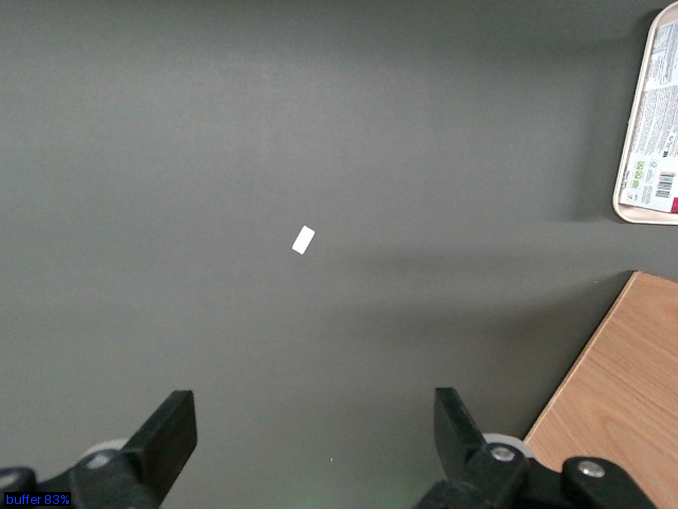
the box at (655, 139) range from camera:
18.8 inches
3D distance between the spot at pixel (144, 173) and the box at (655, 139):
24.7 inches
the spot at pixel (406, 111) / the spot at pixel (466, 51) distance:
3.9 inches
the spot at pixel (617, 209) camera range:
21.0 inches
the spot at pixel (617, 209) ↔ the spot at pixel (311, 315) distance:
17.0 inches
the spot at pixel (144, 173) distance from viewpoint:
21.1 inches
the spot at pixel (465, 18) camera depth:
19.2 inches
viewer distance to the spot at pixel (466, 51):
19.6 inches
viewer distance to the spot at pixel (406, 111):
20.3 inches
